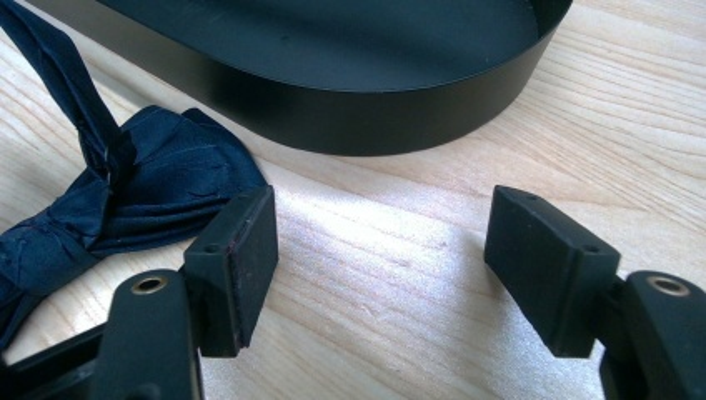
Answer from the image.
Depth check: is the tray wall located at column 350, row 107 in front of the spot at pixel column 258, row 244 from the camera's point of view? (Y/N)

N.

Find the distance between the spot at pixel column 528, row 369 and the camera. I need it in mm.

92 millimetres.

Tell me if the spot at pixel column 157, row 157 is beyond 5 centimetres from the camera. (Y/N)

Y.

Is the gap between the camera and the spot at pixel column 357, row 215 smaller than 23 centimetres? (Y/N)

Y.

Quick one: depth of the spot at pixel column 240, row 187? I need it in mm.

111 millimetres.

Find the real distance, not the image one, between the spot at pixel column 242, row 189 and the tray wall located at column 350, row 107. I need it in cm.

4.2 centimetres.

